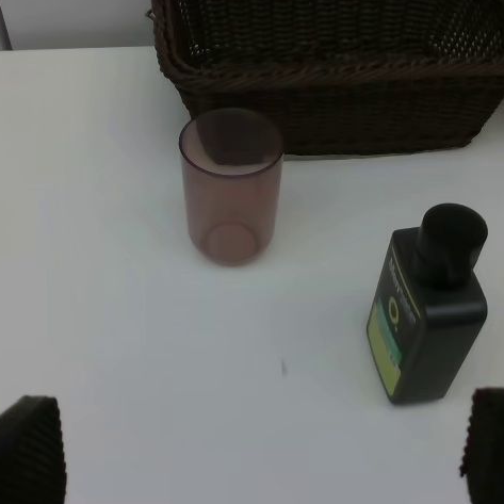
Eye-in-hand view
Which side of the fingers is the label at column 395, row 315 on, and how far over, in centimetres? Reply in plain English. The left/right gap between the gripper fingers and the label at column 395, row 315 measures 8.4 cm to the right.
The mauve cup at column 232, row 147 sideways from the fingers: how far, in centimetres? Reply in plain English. The left-right offset of the mauve cup at column 232, row 147 with respect to the end effector is 1.0 cm to the left.
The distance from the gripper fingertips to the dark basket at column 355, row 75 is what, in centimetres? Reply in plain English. The dark basket at column 355, row 75 sits 38.1 cm from the gripper's fingertips.
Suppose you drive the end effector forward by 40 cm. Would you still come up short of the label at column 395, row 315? No
